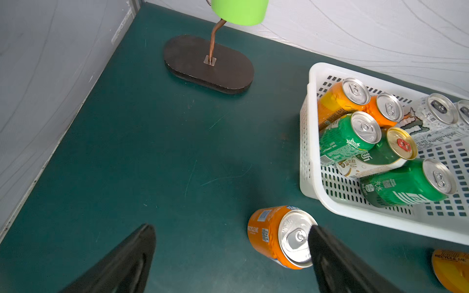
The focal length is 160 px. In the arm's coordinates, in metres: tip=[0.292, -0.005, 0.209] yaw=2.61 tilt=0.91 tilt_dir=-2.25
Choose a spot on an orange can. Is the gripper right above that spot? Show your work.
Orange can: pixel (279, 226)
Going straight down, the gripper lands at: (210, 226)
Offset right in the image ≈ 0.069 m
Offset up in the image ≈ 0.002 m
Image right, in the arm's axes = (cos(yaw), sin(yaw)) = (cos(2.61), sin(2.61)) = (-0.862, 0.507)
Image up, in the arm's axes = (-sin(yaw), cos(yaw)) = (-0.507, -0.862)
Move = offset right × image right + offset up × image up = 0.069 × (-0.862, 0.507) + 0.002 × (-0.507, -0.862) = (-0.060, 0.033) m
New position = tip + move = (0.292, -0.005) + (-0.060, 0.033) = (0.232, 0.028) m
Length of the move = √((-0.060)² + 0.033²) = 0.068 m
Lined up (within 0.02 m)? 0.068 ≥ 0.02, so no
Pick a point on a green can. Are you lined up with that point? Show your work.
Green can: pixel (349, 137)
Going straight down, the gripper lands at: (210, 226)
Offset right in the image ≈ 0.204 m
Offset up in the image ≈ 0.119 m
Image right, in the arm's axes = (cos(yaw), sin(yaw)) = (cos(2.61), sin(2.61)) = (-0.862, 0.507)
Image up, in the arm's axes = (-sin(yaw), cos(yaw)) = (-0.507, -0.862)
Move = offset right × image right + offset up × image up = 0.204 × (-0.862, 0.507) + 0.119 × (-0.507, -0.862) = (-0.236, 0.001) m
New position = tip + move = (0.292, -0.005) + (-0.236, 0.001) = (0.056, -0.004) m
Length of the move = √((-0.236)² + 0.001²) = 0.236 m
Lined up (within 0.02 m)? 0.236 ≥ 0.02, so no
